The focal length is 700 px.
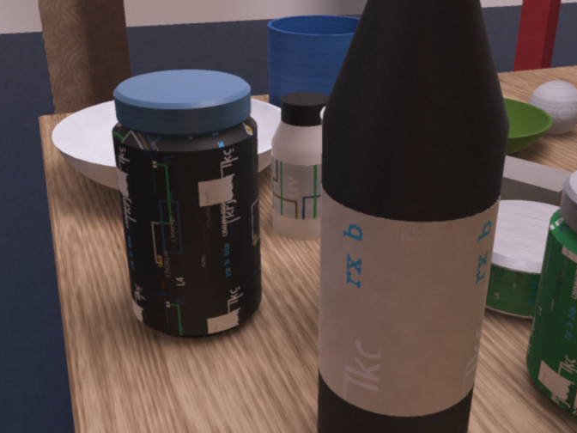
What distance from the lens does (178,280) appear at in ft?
1.081

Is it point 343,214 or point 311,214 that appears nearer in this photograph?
point 343,214

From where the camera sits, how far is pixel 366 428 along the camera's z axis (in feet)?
0.809

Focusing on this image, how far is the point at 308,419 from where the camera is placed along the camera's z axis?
297 millimetres

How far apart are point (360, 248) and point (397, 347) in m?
0.037

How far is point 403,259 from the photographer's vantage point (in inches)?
8.40

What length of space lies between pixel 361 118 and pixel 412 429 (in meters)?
0.113

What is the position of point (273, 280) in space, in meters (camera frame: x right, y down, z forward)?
(-0.009, 0.037, 0.400)

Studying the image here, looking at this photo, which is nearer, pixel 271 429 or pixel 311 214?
pixel 271 429

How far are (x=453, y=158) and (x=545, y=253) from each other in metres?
0.119

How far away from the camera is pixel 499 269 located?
1.156 ft

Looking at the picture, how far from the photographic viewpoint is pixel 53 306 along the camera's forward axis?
5.382 feet

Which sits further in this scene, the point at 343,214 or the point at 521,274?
the point at 521,274

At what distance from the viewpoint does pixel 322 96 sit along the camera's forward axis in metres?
0.429

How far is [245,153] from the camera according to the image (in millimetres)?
319

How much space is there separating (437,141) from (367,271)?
48 mm

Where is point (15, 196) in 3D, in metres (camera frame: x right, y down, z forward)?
(-0.847, -0.063, 2.205)
